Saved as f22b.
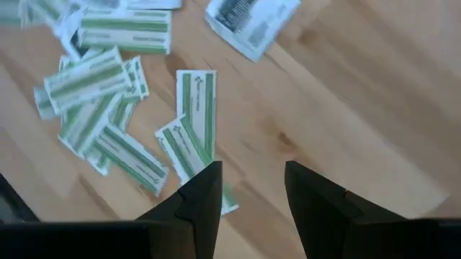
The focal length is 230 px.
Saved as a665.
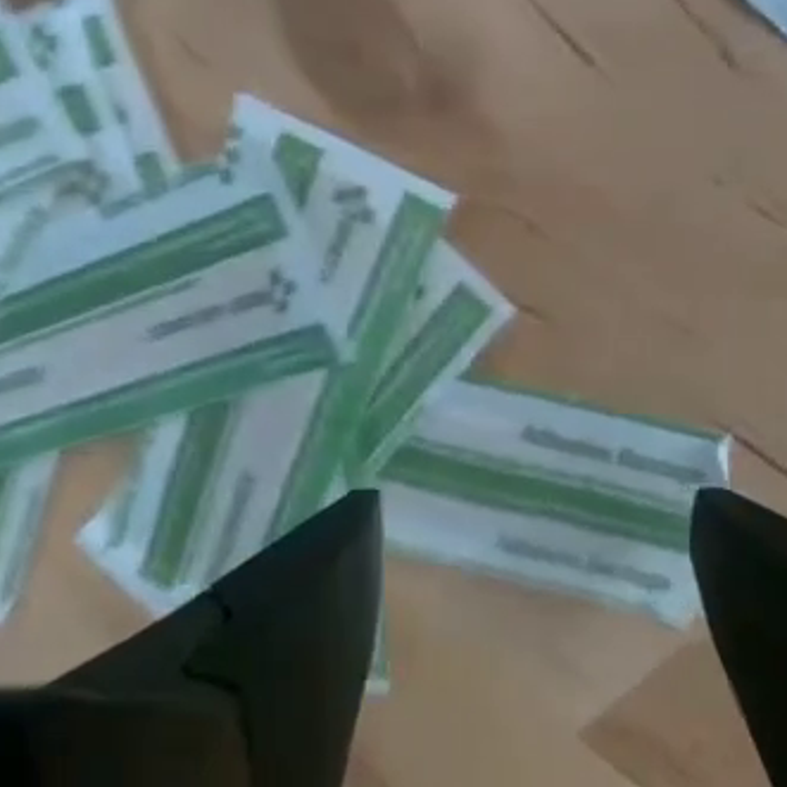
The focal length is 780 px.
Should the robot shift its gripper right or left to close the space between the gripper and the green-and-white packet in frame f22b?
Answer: Left
